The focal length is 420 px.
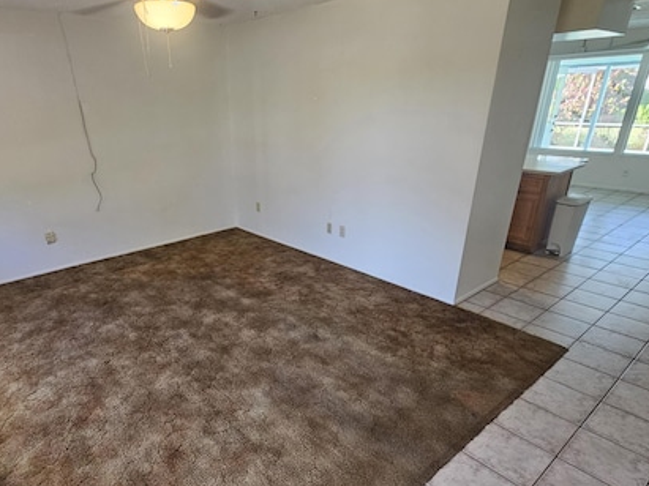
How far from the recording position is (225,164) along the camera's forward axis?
5.15m

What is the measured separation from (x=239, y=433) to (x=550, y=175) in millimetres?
3791

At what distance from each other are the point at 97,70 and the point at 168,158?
3.49 ft

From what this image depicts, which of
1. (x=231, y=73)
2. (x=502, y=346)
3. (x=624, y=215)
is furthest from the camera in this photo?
(x=624, y=215)

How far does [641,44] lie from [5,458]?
863 centimetres

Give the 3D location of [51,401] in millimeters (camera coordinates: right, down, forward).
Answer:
(-1596, 924, 2187)

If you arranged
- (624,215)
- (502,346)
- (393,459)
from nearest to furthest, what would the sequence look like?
1. (393,459)
2. (502,346)
3. (624,215)

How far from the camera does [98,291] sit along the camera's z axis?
3579 millimetres

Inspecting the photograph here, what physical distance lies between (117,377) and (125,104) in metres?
2.91

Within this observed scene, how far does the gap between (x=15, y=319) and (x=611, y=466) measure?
3.95 m

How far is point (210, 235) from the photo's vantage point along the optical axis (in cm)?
511

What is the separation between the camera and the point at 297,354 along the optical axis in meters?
2.79

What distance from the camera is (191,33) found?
178 inches

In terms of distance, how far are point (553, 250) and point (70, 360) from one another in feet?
14.7

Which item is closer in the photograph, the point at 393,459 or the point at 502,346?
the point at 393,459

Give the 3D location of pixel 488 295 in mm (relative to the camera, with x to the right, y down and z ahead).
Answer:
(1321, 466, 3694)

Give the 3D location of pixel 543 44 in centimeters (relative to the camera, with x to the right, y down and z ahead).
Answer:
(147, -133, 333)

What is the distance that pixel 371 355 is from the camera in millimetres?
2813

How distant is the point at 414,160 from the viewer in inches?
138

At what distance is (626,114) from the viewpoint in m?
7.38

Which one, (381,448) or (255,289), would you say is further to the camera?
(255,289)

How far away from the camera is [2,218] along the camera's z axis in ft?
11.7

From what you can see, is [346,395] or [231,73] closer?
[346,395]
